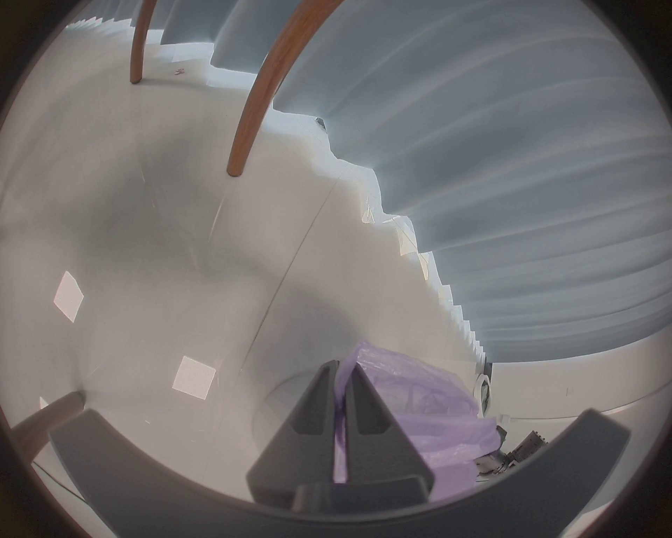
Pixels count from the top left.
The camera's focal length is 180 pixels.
### Find the distance between the spot at (x=347, y=226) and the camera. [mm] A rough figure will do. Just the number.
416

### Depth to the spot at (x=428, y=322), please. [mm] A rough figure will do. Just the number.
621

### So how far away from us is the spot at (x=305, y=239) in this picture in mm? A rough figure will do. Just the number.
334

### Between the spot at (x=478, y=225) and the spot at (x=347, y=226), how far is it in mm? A rough figure will do. Just the number.
379

### Please tell me whether the spot at (x=246, y=163) or the spot at (x=478, y=225) is farther from the camera.
spot at (x=478, y=225)

### Is the spot at (x=379, y=217) nearer than 200 mm to the camera or not?
No

### Camera-to-spot at (x=366, y=200) range in mm? A rough figure will do. Just the number.
487

